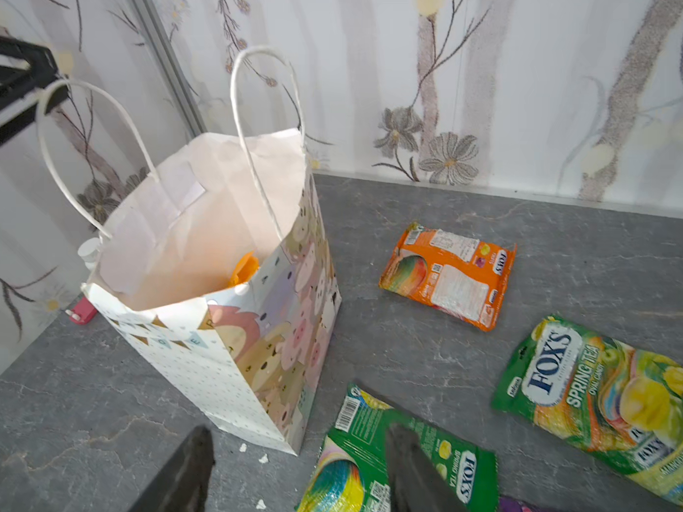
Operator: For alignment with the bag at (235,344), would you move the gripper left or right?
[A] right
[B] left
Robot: [B] left
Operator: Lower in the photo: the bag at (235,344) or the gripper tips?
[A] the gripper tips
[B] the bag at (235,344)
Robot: [A] the gripper tips
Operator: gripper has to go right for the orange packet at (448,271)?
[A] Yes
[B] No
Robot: [A] Yes
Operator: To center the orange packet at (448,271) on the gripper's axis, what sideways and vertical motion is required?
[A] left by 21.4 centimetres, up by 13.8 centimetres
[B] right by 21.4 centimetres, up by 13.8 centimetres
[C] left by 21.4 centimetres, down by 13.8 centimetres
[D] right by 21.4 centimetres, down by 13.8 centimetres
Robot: [D] right by 21.4 centimetres, down by 13.8 centimetres
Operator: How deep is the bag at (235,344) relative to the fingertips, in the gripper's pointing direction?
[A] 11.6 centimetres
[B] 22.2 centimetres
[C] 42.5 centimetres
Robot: [A] 11.6 centimetres
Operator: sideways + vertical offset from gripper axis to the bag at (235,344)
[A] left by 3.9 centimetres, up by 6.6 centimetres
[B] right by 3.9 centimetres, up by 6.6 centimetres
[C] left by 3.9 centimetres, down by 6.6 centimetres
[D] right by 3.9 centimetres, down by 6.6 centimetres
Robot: [C] left by 3.9 centimetres, down by 6.6 centimetres
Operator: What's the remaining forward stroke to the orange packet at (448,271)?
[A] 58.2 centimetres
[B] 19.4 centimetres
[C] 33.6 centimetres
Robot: [C] 33.6 centimetres
